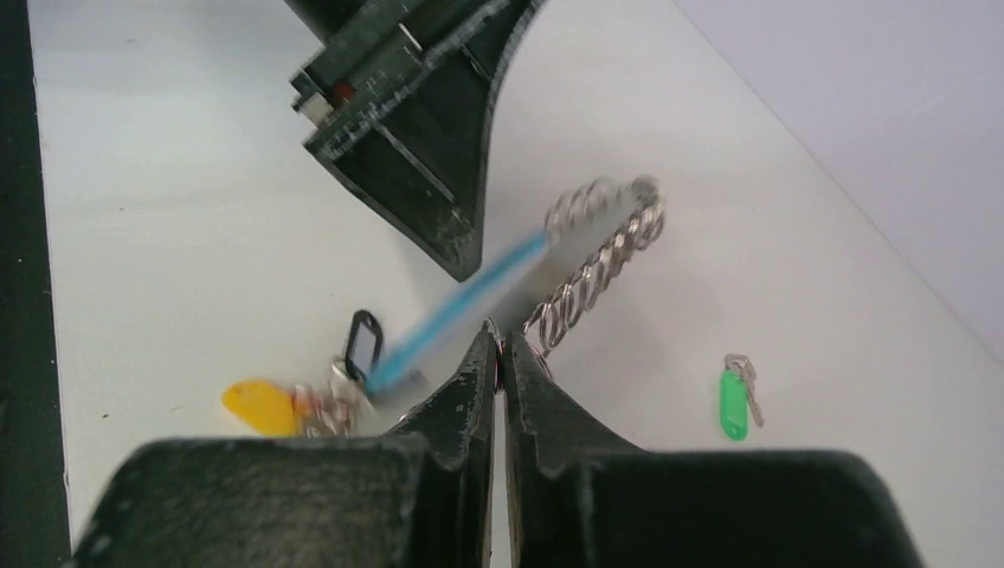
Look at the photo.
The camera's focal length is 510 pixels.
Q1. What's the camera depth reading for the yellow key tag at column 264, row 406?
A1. 23.4 centimetres.

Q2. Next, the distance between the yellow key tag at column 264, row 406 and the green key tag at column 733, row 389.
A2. 28.8 centimetres.

